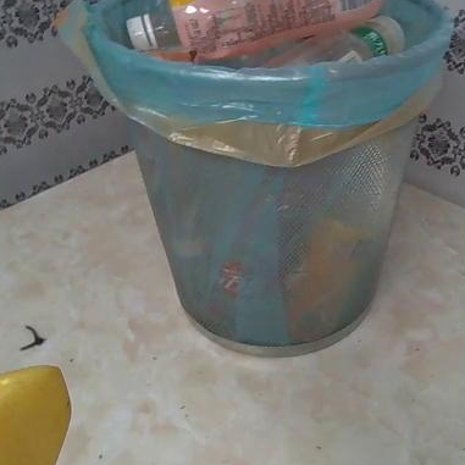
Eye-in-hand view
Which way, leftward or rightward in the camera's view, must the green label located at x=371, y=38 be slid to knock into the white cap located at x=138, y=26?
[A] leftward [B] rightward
A
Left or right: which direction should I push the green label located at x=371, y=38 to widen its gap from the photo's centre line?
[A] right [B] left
A
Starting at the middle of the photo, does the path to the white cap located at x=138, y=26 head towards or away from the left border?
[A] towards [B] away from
A
